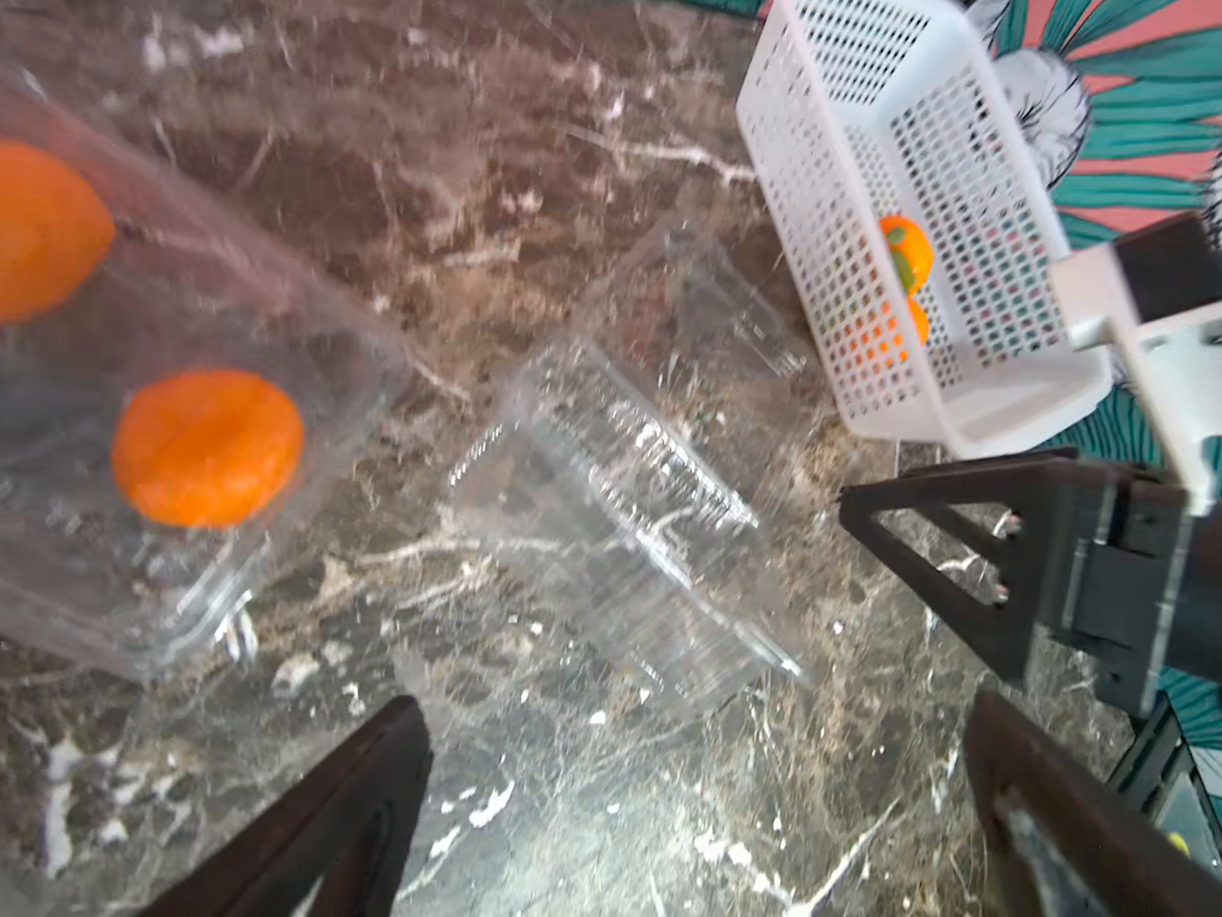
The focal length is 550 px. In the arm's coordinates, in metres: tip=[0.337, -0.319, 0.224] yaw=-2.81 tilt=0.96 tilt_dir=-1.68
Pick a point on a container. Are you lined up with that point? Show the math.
Container: pixel (40, 556)
Spot straight below the gripper: (460, 668)
Gap right in the picture ≈ -0.150 m
Gap up in the picture ≈ 0.039 m
Picture right, in the arm's axes = (cos(yaw), sin(yaw)) = (cos(-2.81), sin(-2.81)) = (-0.946, -0.326)
Picture up, in the arm's axes = (-sin(yaw), cos(yaw)) = (0.326, -0.946)
Move = gap right × picture right + gap up × picture up = -0.150 × (-0.946, -0.326) + 0.039 × (0.326, -0.946) = (0.155, 0.012) m
Goal = tip + move = (0.337, -0.319) + (0.155, 0.012) = (0.492, -0.307) m
Length of the move = √(0.155² + 0.012²) = 0.155 m
Lined up (within 0.02 m)? 0.155 ≥ 0.02, so no
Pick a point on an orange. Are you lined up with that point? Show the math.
Orange: pixel (209, 439)
Spot straight below the gripper: (460, 668)
Gap right in the picture ≈ -0.104 m
Gap up in the picture ≈ 0.074 m
Picture right, in the arm's axes = (cos(yaw), sin(yaw)) = (cos(-2.81), sin(-2.81)) = (-0.946, -0.326)
Picture up, in the arm's axes = (-sin(yaw), cos(yaw)) = (0.326, -0.946)
Move = gap right × picture right + gap up × picture up = -0.104 × (-0.946, -0.326) + 0.074 × (0.326, -0.946) = (0.123, -0.036) m
Goal = tip + move = (0.337, -0.319) + (0.123, -0.036) = (0.460, -0.355) m
Length of the move = √(0.123² + (-0.036)²) = 0.128 m
Lined up (within 0.02 m)? 0.128 ≥ 0.02, so no
